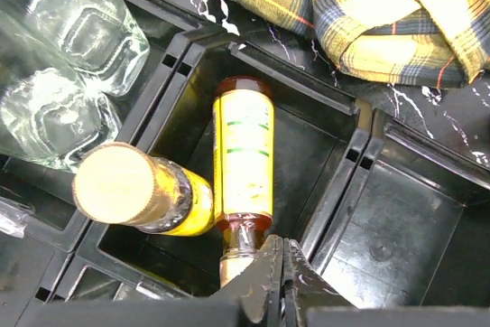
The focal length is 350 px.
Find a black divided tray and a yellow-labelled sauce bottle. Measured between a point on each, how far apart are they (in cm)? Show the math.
Black divided tray: pixel (429, 228), depth ≈ 29.0 cm
Yellow-labelled sauce bottle: pixel (244, 110), depth ≈ 23.4 cm
Difference in the image plane ≈ 16.9 cm
Depth difference = 29.0 − 23.4 = 5.6 cm
Distance = √(difference in the image plane² + depth difference²) = √(16.9² + 5.6²) = 17.8 cm
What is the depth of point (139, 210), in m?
0.125
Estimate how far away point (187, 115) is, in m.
0.229
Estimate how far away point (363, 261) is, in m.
0.284
